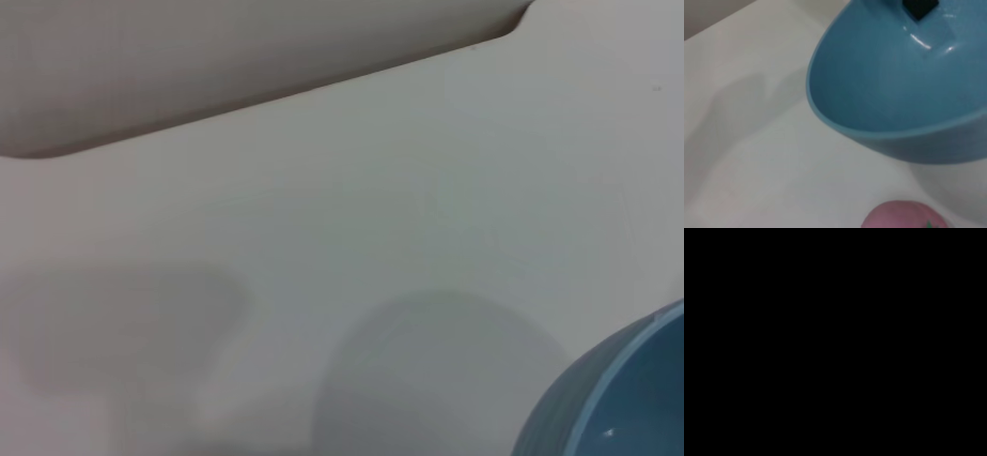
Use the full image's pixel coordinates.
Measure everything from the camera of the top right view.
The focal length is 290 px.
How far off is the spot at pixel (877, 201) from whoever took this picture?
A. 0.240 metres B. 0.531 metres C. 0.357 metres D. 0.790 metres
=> A
